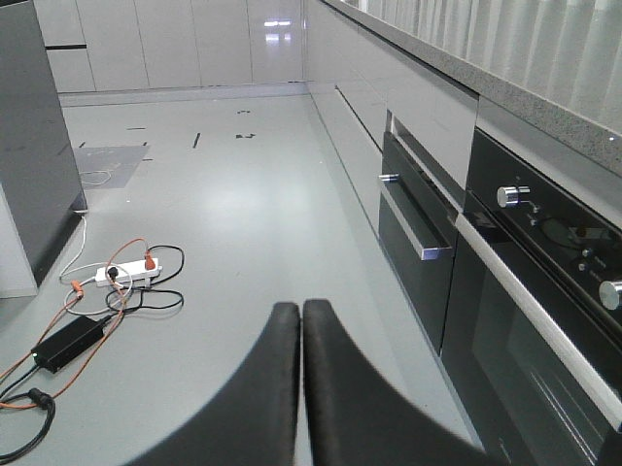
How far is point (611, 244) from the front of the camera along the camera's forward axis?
0.547 m

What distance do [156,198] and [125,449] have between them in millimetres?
1359

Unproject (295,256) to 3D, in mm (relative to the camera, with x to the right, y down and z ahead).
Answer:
(-10, 165, 1815)

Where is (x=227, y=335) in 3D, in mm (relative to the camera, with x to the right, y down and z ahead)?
(-211, 365, 1439)

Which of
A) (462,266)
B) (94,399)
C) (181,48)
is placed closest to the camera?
(462,266)

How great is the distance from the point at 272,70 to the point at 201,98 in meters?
0.611

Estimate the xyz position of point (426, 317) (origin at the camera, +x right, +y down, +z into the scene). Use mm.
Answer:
(346, 284, 1307)

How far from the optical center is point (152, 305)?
1573 mm

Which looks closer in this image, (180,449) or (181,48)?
(180,449)

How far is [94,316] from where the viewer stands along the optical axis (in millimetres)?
1525

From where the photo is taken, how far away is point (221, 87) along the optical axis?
3835 millimetres

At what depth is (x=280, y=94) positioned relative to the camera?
3930 millimetres

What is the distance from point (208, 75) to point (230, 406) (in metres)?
3.923

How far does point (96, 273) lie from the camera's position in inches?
67.35

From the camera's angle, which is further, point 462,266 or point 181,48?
point 181,48

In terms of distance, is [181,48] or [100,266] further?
[181,48]

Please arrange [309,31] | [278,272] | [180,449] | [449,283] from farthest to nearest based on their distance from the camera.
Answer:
[309,31] > [278,272] > [449,283] > [180,449]

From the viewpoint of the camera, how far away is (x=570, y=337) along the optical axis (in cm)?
60.2

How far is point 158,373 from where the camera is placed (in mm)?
1311

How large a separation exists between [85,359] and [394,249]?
0.984 metres

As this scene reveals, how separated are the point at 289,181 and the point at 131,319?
3.801ft

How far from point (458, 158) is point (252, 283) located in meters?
0.930

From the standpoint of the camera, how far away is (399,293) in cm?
160.6
